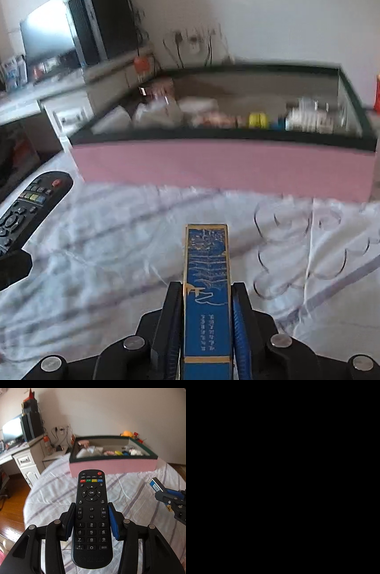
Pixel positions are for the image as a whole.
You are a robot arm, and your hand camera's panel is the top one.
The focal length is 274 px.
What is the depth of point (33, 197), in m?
0.162
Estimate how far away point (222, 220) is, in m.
0.201
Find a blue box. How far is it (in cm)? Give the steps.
Location: (206, 309)
Edges: (183, 310), (232, 310)
Span in pixels = 232 - 183 = 49 px
Physical span ~ 1.8 cm
Depth = focal length * physical span / span in pixels = 274 * 1.8 / 49 = 10.1 cm
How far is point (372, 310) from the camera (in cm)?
12.8
